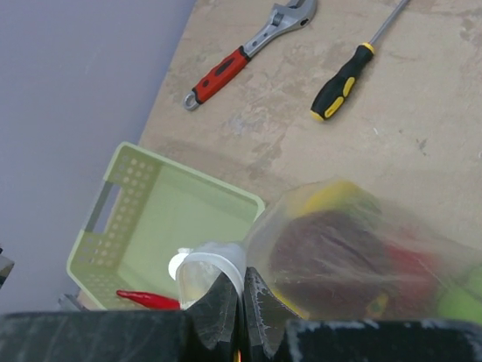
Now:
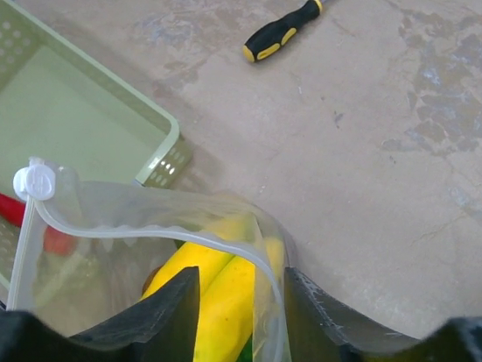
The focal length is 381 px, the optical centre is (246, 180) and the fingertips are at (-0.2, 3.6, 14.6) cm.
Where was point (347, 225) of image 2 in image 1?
[467, 254]
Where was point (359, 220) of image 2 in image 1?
[479, 245]
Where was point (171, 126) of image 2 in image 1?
[258, 204]
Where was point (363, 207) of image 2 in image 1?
[479, 230]
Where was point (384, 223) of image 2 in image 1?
out of view
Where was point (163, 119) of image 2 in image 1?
[252, 200]
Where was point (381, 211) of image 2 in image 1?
out of view
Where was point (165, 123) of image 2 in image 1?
[255, 202]
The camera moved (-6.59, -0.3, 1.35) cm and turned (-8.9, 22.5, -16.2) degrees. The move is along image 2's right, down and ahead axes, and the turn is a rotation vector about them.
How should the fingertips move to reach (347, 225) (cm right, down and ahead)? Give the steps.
In image 1: (467, 254)
Lens distortion: small
Without the rotation = (467, 254) rotated by (8.9, -22.5, 16.2) degrees = (279, 220)
Disparity in x = 279 - 347 = -68 px
Pixels from centre = 279 - 246 = 33 px
Depth = (focal length * move right - pixels from centre * move ahead) / disparity = (381 * (-6.59) - 33 * 1.35) / (-68) = (-2510.79 - 44.55) / (-68) = -2555.34 / (-68) = 37.6 cm
Right of the camera = (x - centre x) * depth / focal length = (347 - 246) * 37.6 / 381 = 10.0 cm
Down from the camera = (y - centre y) * depth / focal length = (225 - 180) * 37.6 / 381 = 4.4 cm
Offset = (right, down, depth) - fingertips = (10.0, 4.4, 37.6) - (-0.2, 3.6, 14.6) = (10.2, 0.8, 23.0) cm
If I closed now, would that point be between the fingertips? no
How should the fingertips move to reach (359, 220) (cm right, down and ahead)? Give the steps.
In image 1: (479, 245)
Lens distortion: small
Without the rotation = (479, 245) rotated by (8.9, -22.5, 16.2) degrees = (290, 215)
Disparity in x = 290 - 359 = -69 px
Pixels from centre = 290 - 246 = 44 px
Depth = (focal length * move right - pixels from centre * move ahead) / disparity = (381 * (-6.59) - 44 * 1.35) / (-69) = (-2510.79 - 59.4) / (-69) = -2570.19 / (-69) = 37.2 cm
Right of the camera = (x - centre x) * depth / focal length = (359 - 246) * 37.2 / 381 = 11.0 cm
Down from the camera = (y - centre y) * depth / focal length = (220 - 180) * 37.2 / 381 = 3.9 cm
Offset = (right, down, depth) - fingertips = (11.0, 3.9, 37.2) - (-0.2, 3.6, 14.6) = (11.2, 0.3, 22.6) cm
If I closed now, would that point be between the fingertips? no
